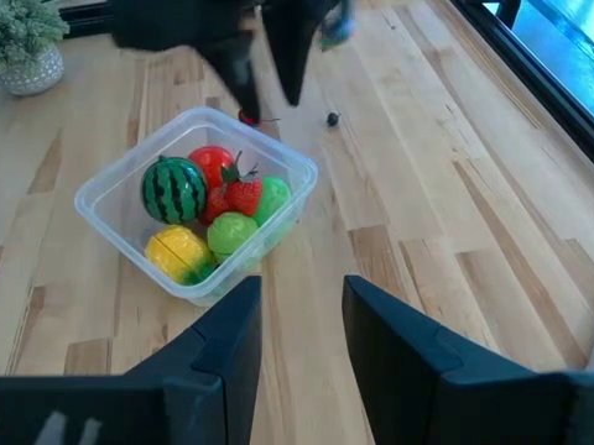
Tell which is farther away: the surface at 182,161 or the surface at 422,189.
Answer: surface at 422,189
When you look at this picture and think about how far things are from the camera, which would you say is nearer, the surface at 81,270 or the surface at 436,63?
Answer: surface at 81,270
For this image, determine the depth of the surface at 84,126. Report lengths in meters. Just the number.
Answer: 0.531
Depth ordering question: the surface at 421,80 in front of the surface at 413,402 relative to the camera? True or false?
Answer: false
